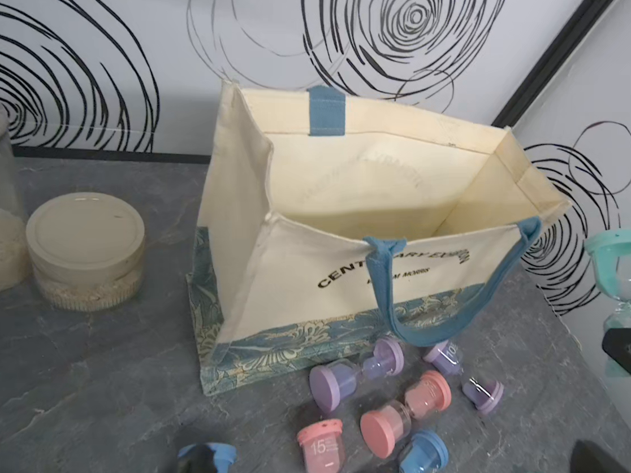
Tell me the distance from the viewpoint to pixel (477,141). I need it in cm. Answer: 41.6 cm
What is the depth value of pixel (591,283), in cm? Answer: 60.5 cm
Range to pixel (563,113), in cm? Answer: 63.3 cm
